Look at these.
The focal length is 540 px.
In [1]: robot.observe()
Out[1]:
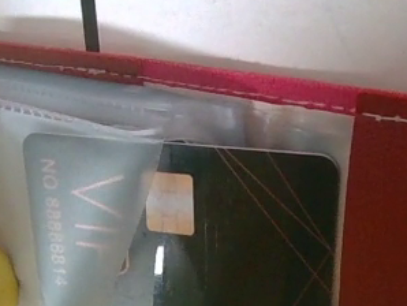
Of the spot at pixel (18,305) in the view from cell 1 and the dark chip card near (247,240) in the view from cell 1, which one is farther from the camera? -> spot at pixel (18,305) in the view from cell 1
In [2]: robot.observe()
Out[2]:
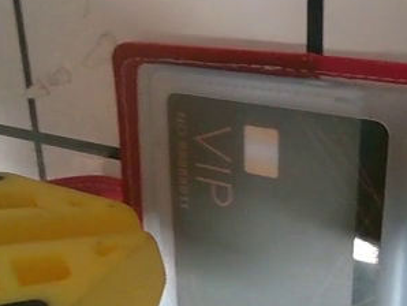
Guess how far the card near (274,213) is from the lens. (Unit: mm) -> 120
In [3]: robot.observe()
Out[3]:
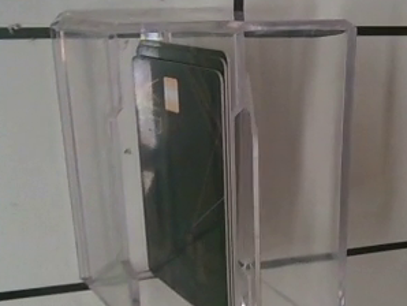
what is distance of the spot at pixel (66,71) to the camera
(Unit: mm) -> 195
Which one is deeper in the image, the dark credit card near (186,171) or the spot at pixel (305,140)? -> spot at pixel (305,140)
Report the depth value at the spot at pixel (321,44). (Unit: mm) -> 213
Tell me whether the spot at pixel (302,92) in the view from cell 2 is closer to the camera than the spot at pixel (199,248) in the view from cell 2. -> Yes.
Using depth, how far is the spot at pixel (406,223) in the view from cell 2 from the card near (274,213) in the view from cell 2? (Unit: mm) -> 29
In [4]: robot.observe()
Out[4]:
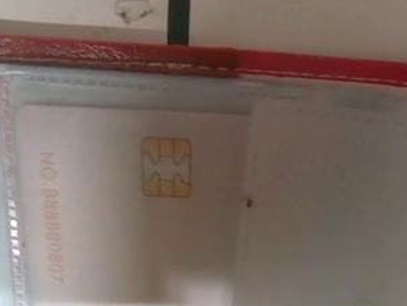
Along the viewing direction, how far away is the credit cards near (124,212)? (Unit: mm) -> 102
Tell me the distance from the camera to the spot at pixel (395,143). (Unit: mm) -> 89
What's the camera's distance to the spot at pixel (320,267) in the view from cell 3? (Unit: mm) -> 243
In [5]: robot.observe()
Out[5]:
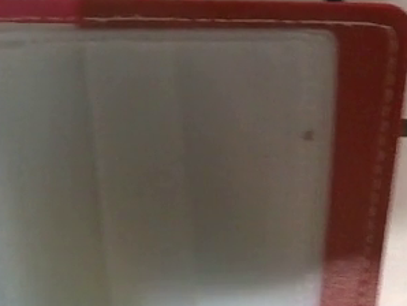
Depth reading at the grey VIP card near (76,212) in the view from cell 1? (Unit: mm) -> 104
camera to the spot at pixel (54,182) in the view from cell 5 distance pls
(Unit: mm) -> 93
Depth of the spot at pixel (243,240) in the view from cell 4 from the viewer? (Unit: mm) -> 99
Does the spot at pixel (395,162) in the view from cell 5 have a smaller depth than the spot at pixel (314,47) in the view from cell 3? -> Yes.
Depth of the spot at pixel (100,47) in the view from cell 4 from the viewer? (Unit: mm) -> 97
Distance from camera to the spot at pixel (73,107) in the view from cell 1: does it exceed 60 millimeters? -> Yes.
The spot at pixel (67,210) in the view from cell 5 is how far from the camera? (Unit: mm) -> 95
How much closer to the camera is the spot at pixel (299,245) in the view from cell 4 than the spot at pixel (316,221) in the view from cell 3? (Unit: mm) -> 139
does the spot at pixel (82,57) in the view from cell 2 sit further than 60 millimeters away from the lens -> Yes.
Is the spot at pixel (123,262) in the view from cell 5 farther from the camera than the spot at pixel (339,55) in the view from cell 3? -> No.
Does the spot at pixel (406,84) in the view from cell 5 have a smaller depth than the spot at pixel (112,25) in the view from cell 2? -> Yes.
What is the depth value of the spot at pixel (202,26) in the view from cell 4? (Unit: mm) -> 96
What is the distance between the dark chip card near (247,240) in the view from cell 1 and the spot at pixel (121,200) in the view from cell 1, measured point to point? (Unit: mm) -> 25
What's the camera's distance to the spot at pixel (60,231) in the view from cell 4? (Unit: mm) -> 104
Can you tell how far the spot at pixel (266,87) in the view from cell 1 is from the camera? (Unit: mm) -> 86
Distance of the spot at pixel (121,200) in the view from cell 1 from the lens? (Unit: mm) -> 100
